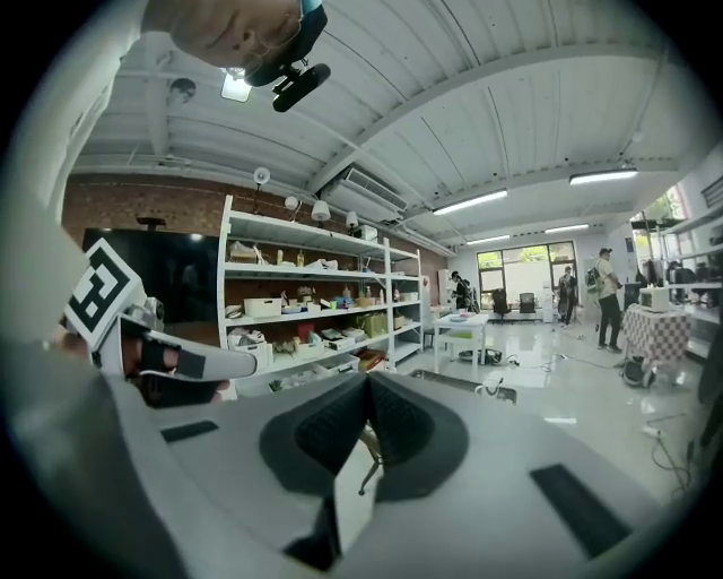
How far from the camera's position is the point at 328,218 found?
187.3 centimetres

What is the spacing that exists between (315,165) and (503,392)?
2.904 metres

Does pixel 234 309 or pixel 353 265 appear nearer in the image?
pixel 234 309

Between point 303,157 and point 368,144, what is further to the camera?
point 303,157

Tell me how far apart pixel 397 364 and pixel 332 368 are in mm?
1412

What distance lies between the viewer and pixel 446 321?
6.716 ft

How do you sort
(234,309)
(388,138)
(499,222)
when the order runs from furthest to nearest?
1. (499,222)
2. (388,138)
3. (234,309)

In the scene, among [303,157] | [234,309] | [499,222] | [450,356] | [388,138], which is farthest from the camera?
[499,222]

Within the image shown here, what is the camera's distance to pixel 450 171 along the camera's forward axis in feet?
6.868

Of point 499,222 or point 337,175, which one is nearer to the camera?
point 337,175

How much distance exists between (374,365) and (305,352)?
112.1 centimetres

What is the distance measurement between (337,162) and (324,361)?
7.604ft

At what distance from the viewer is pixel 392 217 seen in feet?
9.912

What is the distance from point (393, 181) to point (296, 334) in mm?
2677

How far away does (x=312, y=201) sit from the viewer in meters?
2.248

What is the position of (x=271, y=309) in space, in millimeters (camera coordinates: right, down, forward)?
(-774, 174, 1259)

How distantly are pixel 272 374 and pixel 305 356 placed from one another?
70.0cm

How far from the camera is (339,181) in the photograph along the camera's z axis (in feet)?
6.540

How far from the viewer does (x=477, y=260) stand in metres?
5.582

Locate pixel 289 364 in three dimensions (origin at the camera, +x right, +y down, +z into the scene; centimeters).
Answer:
(-69.5, 68.4, 136.1)

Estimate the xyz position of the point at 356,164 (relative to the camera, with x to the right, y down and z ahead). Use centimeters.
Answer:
(-15.9, -167.9, 203.0)

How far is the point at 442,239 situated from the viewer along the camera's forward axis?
4.898m

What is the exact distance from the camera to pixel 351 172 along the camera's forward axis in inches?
72.74
